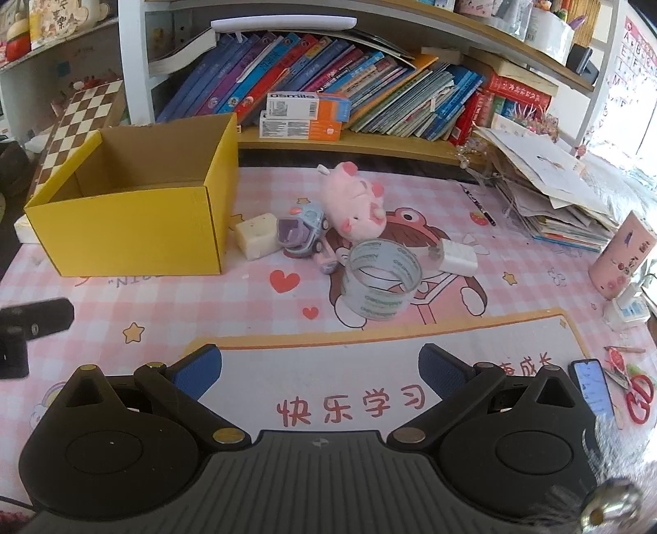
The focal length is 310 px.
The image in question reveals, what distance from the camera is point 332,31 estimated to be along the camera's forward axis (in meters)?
0.431

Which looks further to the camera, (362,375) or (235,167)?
(235,167)

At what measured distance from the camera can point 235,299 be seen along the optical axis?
0.320 m

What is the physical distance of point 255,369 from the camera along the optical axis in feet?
0.883

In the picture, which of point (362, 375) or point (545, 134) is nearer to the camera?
point (362, 375)

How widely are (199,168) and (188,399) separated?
0.461 m

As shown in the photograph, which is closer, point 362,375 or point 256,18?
point 362,375

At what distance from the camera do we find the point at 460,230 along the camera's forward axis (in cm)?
45.1

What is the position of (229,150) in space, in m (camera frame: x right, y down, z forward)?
(-0.116, -0.161, 0.367)

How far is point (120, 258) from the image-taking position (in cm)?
29.9

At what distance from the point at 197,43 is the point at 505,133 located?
1.918 feet

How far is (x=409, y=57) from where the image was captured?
0.496 metres

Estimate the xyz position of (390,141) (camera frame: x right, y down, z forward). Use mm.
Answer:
(143, -264, 560)

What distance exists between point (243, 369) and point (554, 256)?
0.551m

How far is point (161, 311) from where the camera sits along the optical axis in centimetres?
29.8

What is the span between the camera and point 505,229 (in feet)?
1.553

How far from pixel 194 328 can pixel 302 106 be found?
1.304ft

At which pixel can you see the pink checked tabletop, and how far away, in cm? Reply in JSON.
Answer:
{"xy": [255, 312], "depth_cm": 31.2}
